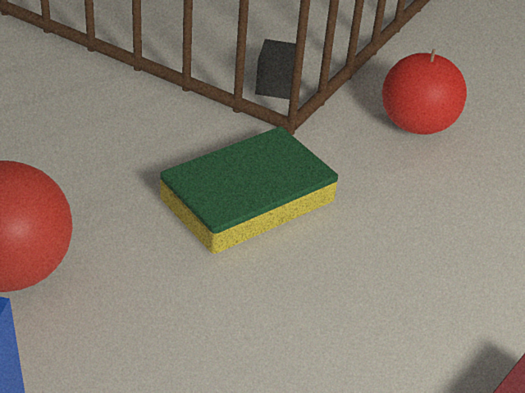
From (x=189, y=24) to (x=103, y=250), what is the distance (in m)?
0.206

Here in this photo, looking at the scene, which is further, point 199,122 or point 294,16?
point 294,16

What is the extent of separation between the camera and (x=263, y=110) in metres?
0.706

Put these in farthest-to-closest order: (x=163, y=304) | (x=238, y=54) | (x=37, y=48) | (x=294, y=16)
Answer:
(x=294, y=16)
(x=37, y=48)
(x=238, y=54)
(x=163, y=304)

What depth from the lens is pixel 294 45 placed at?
2.436 feet

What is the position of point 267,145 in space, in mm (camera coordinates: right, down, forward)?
(4, -37, 652)

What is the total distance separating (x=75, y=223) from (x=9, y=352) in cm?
27.5

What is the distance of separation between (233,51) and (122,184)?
203 millimetres

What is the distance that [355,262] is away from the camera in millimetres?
602

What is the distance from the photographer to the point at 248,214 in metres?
0.594

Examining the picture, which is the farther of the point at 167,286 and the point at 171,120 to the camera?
the point at 171,120

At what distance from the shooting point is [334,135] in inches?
27.90

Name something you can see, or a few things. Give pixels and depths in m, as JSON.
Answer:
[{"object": "sponge", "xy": [247, 188], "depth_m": 0.613}]

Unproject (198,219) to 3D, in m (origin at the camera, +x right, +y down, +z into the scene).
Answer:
(-0.043, 0.015, 0.597)

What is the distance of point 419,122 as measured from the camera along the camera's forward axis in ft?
2.255

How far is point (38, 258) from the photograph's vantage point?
526mm

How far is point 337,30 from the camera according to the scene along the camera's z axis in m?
0.832

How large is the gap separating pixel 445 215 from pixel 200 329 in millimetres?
206
